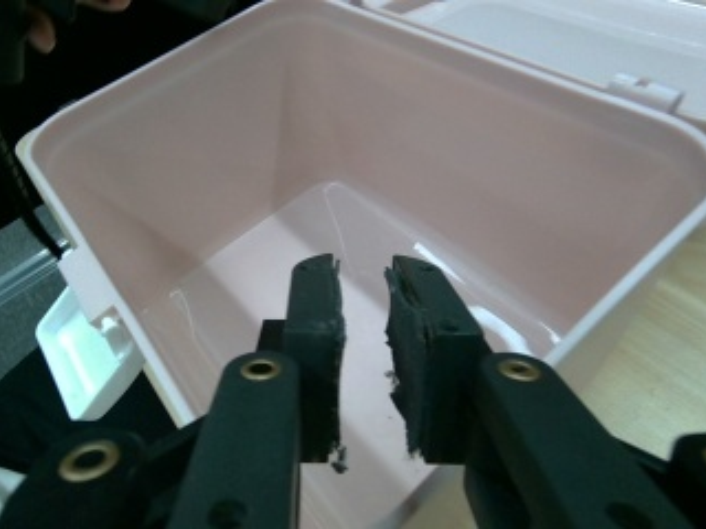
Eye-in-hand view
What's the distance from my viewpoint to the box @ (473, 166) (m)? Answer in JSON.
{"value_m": 0.222}
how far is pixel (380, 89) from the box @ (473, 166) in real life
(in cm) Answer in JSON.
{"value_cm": 6.2}
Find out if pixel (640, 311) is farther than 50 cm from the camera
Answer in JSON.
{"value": false}
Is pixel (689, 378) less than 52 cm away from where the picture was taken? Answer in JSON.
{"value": true}
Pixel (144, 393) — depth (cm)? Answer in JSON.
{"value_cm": 33.4}
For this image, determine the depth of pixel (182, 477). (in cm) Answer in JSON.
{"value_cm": 6.4}
